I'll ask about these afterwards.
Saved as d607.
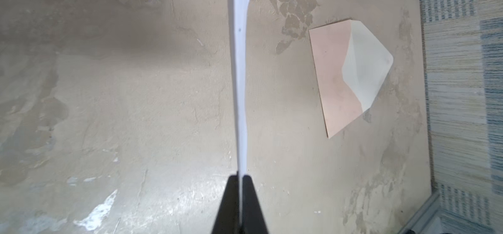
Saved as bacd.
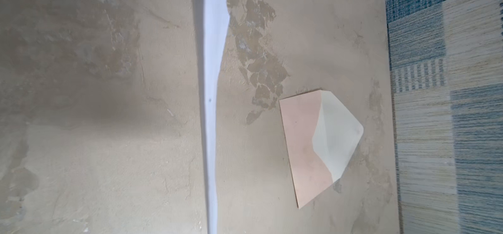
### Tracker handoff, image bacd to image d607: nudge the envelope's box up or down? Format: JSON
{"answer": "up"}

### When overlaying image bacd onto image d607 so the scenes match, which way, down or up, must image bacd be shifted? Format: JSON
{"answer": "up"}

